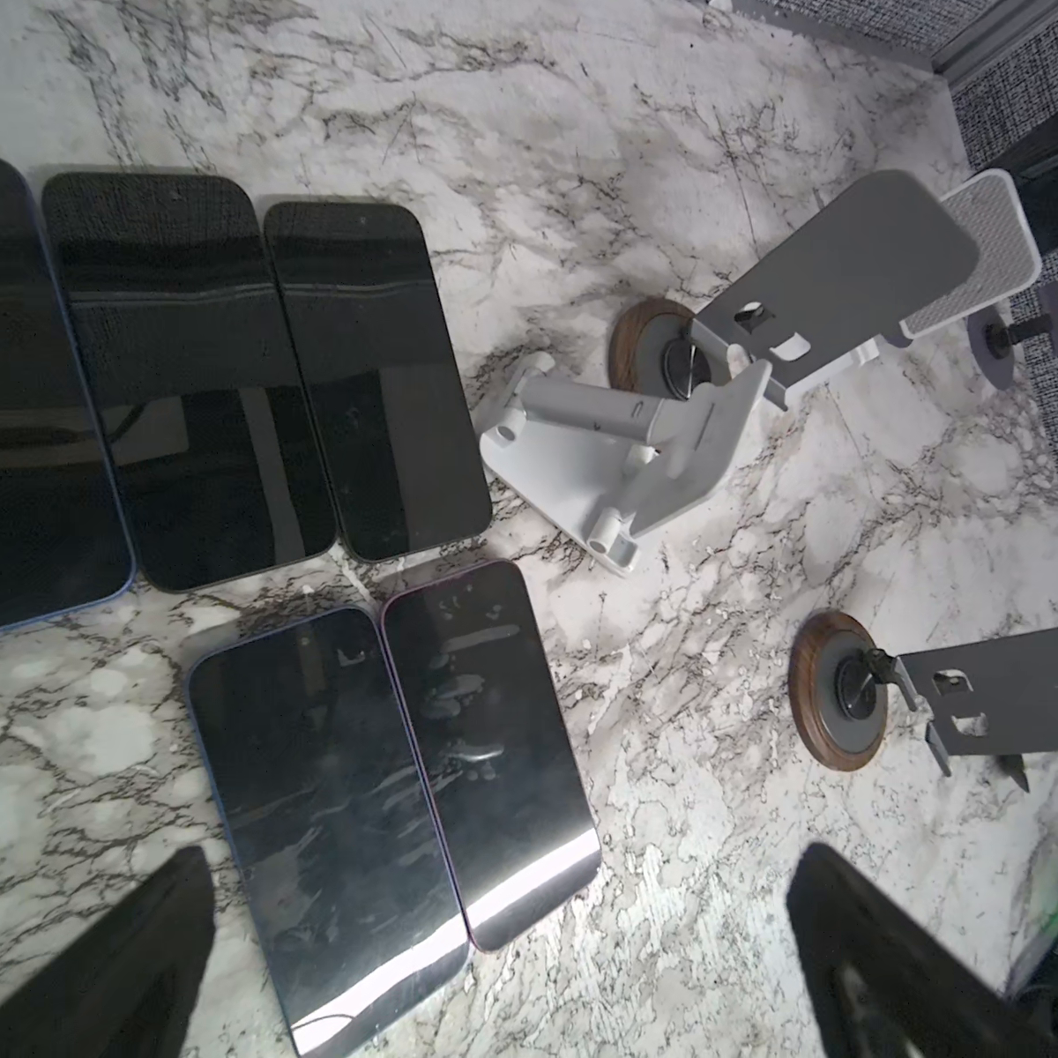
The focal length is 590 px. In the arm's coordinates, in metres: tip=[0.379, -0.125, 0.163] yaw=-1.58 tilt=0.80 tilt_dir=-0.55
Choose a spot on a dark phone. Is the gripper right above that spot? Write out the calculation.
Dark phone: pixel (353, 270)
Going straight down, the gripper lands at: (307, 762)
Gap right in the image ≈ 0.008 m
Gap up in the image ≈ 0.192 m
Image right, in the arm's axes = (cos(yaw), sin(yaw)) = (cos(-1.58), sin(-1.58)) = (-0.009, -1.000)
Image up, in the arm's axes = (-sin(yaw), cos(yaw)) = (1.000, -0.009)
Move = gap right × image right + gap up × image up = 0.008 × (-0.009, -1.000) + 0.192 × (1.000, -0.009) = (0.192, -0.010) m
New position = tip + move = (0.379, -0.125) + (0.192, -0.010) = (0.571, -0.135) m
Length of the move = √(0.192² + (-0.010)²) = 0.192 m
Lined up (within 0.02 m)? 0.192 ≥ 0.02, so no
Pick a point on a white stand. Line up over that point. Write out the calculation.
White stand: pixel (600, 457)
Going straight down, the gripper lands at: (307, 762)
Gap right in the image ≈ 0.140 m
Gap up in the image ≈ 0.132 m
Image right, in the arm's axes = (cos(yaw), sin(yaw)) = (cos(-1.58), sin(-1.58)) = (-0.009, -1.000)
Image up, in the arm's axes = (-sin(yaw), cos(yaw)) = (1.000, -0.009)
Move = gap right × image right + gap up × image up = 0.140 × (-0.009, -1.000) + 0.132 × (1.000, -0.009) = (0.131, -0.141) m
New position = tip + move = (0.379, -0.125) + (0.131, -0.141) = (0.510, -0.266) m
Length of the move = √(0.131² + (-0.141)²) = 0.192 m
Lined up before the move (within 0.02 m)? 0.192 ≥ 0.02, so no
